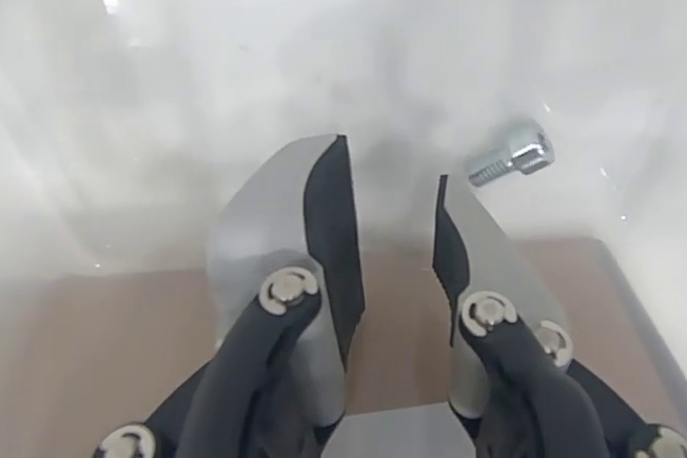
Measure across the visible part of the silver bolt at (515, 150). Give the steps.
Actual size ≈ 2.2 cm
Edge pixels: (466, 165), (549, 141)
Apparent size = sqrt((549 - 466)^2 + (165 - 141)^2) = 86 px
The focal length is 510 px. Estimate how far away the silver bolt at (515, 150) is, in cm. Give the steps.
Depth = focal length * actual size / apparent size = 510 * 2.2 / 86 = 13.0 cm
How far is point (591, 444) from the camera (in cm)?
6.8
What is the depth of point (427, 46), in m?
0.113
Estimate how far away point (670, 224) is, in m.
0.175
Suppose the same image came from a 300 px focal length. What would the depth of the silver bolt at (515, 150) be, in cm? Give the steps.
Depth = focal length * actual size / apparent size = 300 * 2.2 / 86 = 7.7 cm
